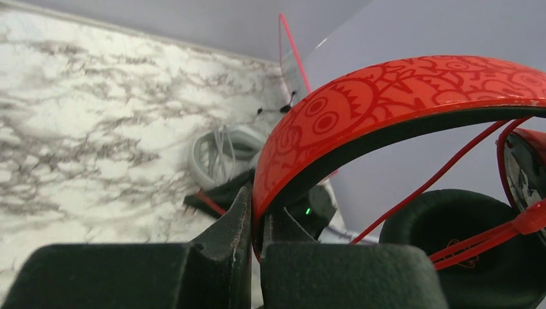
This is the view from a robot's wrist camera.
(1) Is it the case that the surface at (x=374, y=24) lies farther from the camera than the surface at (x=124, y=44)?
Solution: yes
(2) From where this photo was taken, how far away is the surface at (x=500, y=17)? Tell me briefly.
Solution: Roughly 24.8in.
(3) between the surface at (x=176, y=131) and the surface at (x=248, y=243) which is further from camera
Tell me briefly.
Solution: Looks like the surface at (x=176, y=131).
(4) Depth to the surface at (x=132, y=72), please. Answer in a sentence.
Solution: Its depth is about 25.7in.
(5) Give me the range from the camera to the surface at (x=318, y=114). Tell me briefly.
Solution: 3.7in.
(6) How long would a straight line from the surface at (x=318, y=114) to the surface at (x=248, y=243) be? Tell me briefly.
Solution: Looks like 1.9in.
